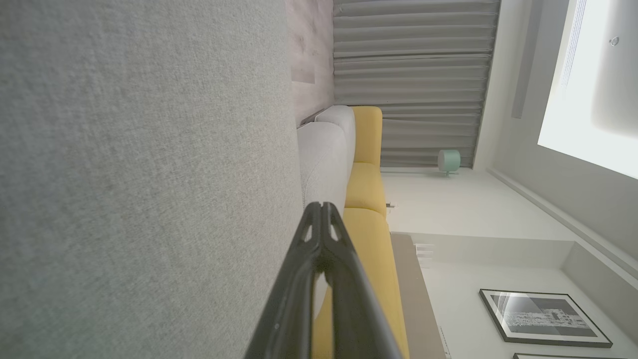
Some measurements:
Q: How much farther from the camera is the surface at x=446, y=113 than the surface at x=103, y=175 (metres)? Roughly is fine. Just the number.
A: 3.3
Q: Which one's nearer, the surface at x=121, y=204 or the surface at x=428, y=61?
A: surface at x=121, y=204
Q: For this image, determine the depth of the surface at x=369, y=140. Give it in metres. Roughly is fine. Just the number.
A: 2.8
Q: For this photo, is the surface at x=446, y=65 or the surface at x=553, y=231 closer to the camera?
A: surface at x=553, y=231
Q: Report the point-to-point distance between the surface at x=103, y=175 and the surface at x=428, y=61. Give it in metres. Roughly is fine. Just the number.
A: 3.8
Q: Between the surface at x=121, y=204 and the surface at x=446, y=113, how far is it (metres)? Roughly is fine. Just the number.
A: 3.9
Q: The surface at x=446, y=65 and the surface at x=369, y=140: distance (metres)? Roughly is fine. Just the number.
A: 1.6
